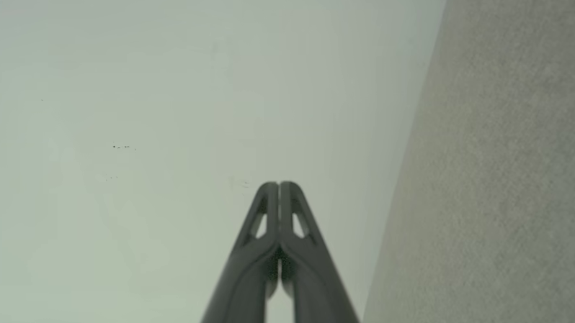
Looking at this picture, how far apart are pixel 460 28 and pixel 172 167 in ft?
1.94

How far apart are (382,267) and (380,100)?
299mm

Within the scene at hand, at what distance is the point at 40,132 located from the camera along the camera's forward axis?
682mm

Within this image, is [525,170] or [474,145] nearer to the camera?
[525,170]

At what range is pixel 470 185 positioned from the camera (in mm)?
268

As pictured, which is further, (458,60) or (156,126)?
(156,126)

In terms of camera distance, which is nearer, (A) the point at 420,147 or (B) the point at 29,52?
(A) the point at 420,147

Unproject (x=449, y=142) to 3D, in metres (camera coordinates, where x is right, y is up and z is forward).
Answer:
(0.139, 0.017, 0.306)

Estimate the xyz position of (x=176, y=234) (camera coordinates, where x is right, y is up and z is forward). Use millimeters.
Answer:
(-269, -176, 841)

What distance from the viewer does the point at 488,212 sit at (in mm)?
243

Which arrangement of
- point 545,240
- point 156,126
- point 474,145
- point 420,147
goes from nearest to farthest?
point 545,240 < point 474,145 < point 420,147 < point 156,126

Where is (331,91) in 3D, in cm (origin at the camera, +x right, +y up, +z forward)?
(7.8, 12.6, 63.1)

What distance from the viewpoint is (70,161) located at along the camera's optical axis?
0.72 meters

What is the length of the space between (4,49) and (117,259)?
1.810 feet

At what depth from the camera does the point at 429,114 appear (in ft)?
1.15

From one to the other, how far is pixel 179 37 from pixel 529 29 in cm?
50.7

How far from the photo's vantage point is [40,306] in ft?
3.34

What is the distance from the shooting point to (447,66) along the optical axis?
313 millimetres

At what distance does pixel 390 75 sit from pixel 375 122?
9.3 cm

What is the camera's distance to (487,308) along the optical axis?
0.24 meters

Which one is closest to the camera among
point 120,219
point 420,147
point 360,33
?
point 420,147

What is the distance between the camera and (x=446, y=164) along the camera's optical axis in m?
0.31

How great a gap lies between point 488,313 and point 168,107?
23.02 inches
